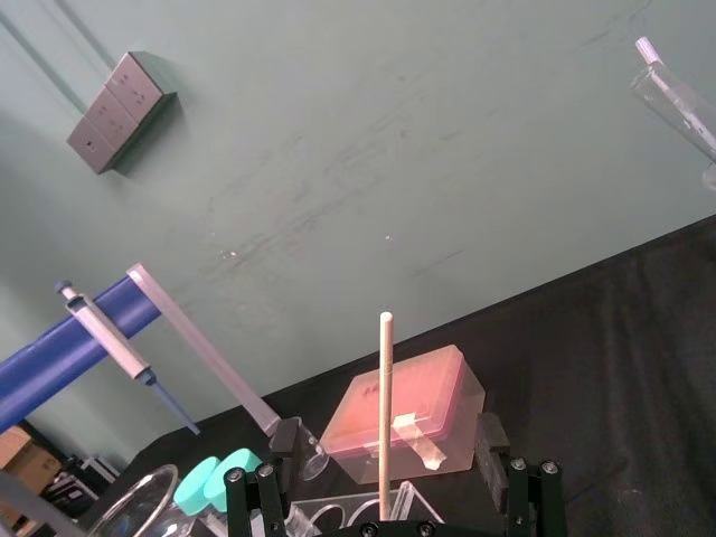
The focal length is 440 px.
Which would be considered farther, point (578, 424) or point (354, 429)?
point (354, 429)

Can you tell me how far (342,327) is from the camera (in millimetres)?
948

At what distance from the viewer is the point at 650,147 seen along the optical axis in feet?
1.991

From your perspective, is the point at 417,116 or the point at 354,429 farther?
the point at 417,116

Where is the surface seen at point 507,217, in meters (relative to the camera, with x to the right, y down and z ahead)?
(0.237, -0.095, 0.720)

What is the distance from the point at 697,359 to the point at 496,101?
1.565ft

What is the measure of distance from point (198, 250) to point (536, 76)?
0.731 m

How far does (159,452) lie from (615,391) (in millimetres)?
775

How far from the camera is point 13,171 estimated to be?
100.8 cm

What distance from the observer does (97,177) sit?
0.941 meters

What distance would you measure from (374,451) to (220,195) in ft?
2.225

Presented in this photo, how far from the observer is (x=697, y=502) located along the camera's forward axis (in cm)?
21.3

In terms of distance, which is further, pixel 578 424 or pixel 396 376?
pixel 396 376

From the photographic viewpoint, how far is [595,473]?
10.12 inches

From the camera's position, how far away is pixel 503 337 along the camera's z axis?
430 millimetres

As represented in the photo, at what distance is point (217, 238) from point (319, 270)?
23.3cm

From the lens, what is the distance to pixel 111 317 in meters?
0.545

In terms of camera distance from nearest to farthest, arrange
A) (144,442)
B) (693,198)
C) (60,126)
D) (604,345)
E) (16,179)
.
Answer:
(604,345)
(693,198)
(60,126)
(16,179)
(144,442)

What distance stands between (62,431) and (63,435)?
31mm

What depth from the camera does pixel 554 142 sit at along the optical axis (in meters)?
0.643

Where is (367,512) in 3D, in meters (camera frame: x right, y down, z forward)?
(0.003, 0.134, 0.248)

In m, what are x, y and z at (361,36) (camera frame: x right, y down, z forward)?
(-0.001, -0.358, 0.654)

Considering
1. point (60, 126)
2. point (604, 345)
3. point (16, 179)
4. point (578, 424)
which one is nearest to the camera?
point (578, 424)
